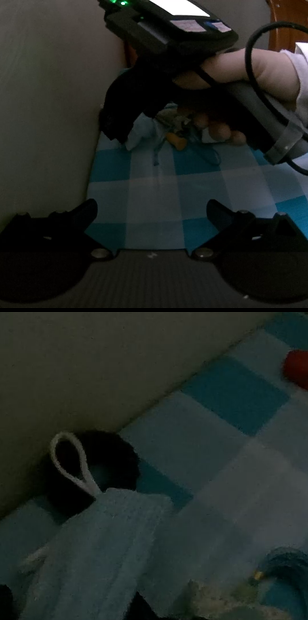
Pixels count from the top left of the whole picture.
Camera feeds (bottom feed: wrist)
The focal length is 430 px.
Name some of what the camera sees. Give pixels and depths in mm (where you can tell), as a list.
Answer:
- blue-and-white checked cloth (282, 473): 220 mm
- folded blue mask (94, 599): 131 mm
- black ring (98, 467)
- blue cord coil (305, 587)

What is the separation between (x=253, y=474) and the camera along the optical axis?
0.708 feet

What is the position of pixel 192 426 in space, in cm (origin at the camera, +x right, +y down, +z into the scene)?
(2.1, -2.1, 23.1)

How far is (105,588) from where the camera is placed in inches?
5.26

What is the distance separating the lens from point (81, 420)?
0.192 m

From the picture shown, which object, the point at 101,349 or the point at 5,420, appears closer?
the point at 5,420

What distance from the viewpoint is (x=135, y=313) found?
6.92 inches

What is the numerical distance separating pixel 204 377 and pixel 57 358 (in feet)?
0.415

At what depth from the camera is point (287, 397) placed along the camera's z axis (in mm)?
261

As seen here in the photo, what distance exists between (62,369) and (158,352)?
0.223 ft

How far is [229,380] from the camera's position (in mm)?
261

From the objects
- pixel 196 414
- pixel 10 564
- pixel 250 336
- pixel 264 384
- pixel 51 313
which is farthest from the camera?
pixel 250 336

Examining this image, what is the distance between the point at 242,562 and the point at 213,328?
0.462ft

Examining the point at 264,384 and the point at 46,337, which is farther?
the point at 264,384

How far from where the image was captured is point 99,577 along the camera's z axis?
13.6 cm

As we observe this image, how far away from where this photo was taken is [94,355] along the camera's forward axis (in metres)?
0.172

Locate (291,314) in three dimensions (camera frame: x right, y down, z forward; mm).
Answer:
(120, -128, 334)

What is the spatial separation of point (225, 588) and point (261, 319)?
0.217 metres
